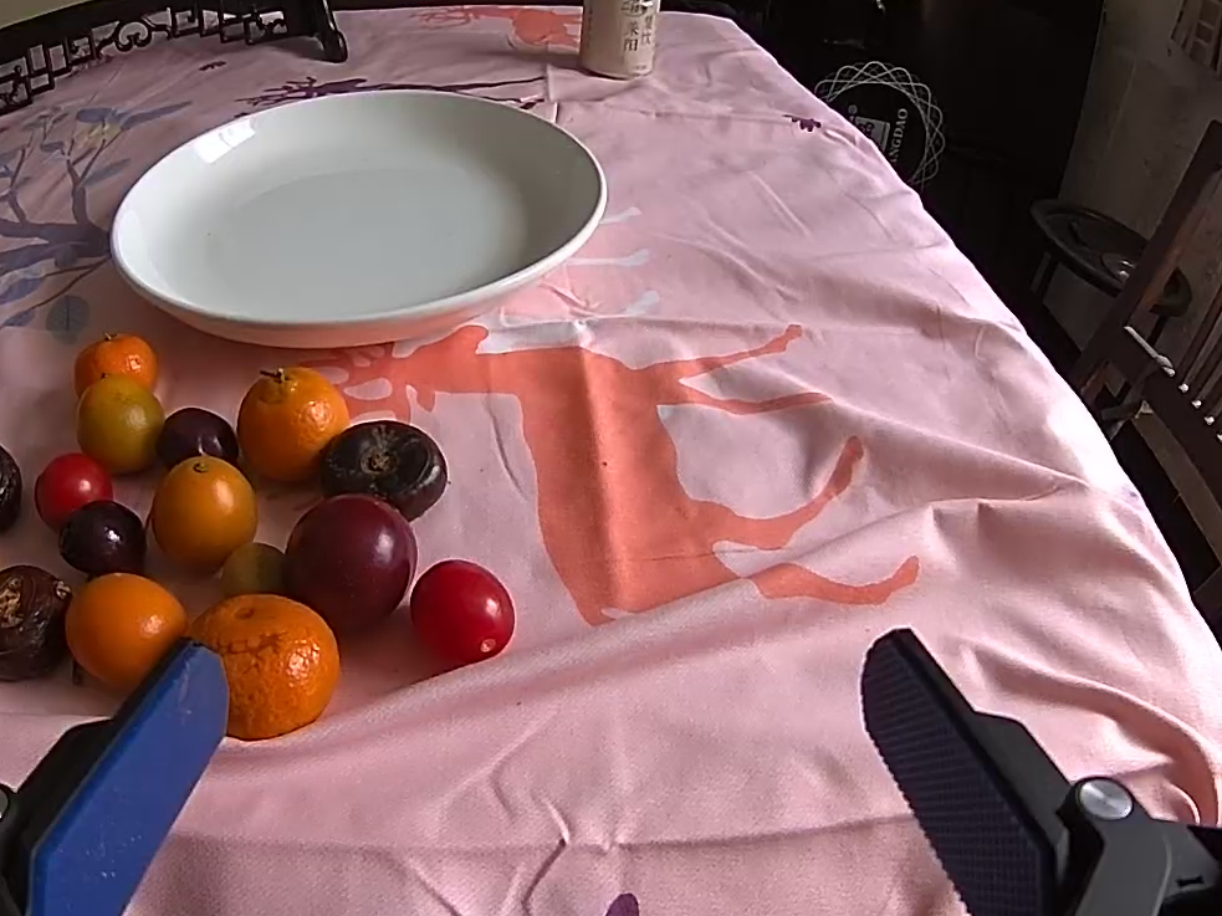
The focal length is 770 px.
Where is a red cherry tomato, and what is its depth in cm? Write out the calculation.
Position in the image: (465, 618)
Endpoints: (438, 563), (485, 658)
Size in pixels = √((485 − 438)² + (658 − 563)²) = 106 px
True size ≈ 3.0 cm
Distance = focal length × true size ÷ size in pixels = 770 × 3.0 ÷ 106 = 21.8 cm
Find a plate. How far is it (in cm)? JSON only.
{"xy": [347, 219], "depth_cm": 39.2}
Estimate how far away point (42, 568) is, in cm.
22.5
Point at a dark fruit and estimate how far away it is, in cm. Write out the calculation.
Position in the image: (388, 460)
Endpoints: (326, 447), (446, 484)
Size in pixels = √((446 − 326)² + (484 − 447)²) = 126 px
True size ≈ 4.3 cm
Distance = focal length × true size ÷ size in pixels = 770 × 4.3 ÷ 126 = 26.3 cm
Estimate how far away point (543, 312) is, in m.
0.347
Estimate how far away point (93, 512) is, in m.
0.220
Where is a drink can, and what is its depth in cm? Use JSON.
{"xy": [623, 0], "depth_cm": 55.9}
